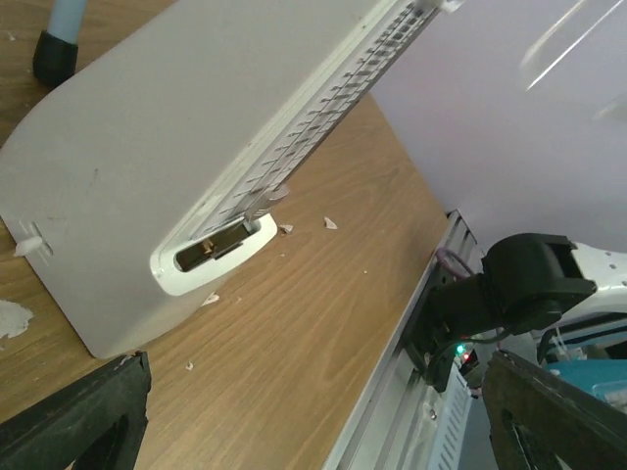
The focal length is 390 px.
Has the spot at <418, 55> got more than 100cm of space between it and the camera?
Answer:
no
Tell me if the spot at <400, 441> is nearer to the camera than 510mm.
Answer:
yes
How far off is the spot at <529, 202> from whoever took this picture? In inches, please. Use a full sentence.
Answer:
In camera coordinates, the spot at <529, 202> has a depth of 25.3in.
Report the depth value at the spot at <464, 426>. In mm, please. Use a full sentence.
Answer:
Seen from the camera, the spot at <464, 426> lies at a depth of 391mm.
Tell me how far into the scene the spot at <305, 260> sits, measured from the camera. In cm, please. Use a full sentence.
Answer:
The spot at <305, 260> has a depth from the camera of 31.8cm.
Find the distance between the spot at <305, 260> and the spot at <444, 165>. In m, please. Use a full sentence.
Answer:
The distance from the spot at <305, 260> to the spot at <444, 165> is 0.458m.
